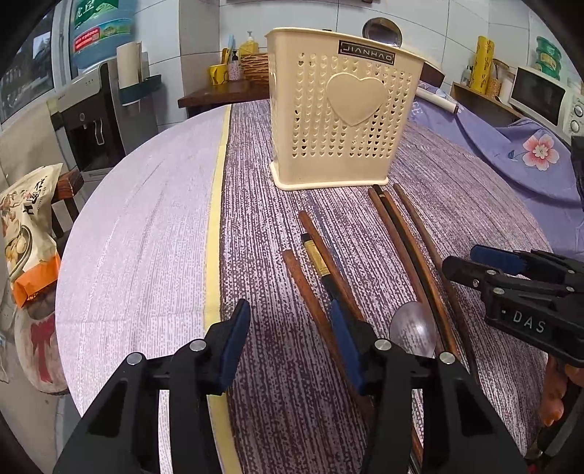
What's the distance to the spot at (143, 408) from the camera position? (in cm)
That's 4.0 cm.
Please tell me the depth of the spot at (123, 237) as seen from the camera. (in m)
Somewhere near 0.170 m.
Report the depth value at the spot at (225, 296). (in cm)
14.0 cm.
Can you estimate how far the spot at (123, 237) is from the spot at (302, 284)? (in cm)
The distance is about 17.3 cm.
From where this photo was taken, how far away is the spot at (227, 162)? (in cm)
About 25.7 cm.
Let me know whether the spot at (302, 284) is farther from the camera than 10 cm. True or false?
True
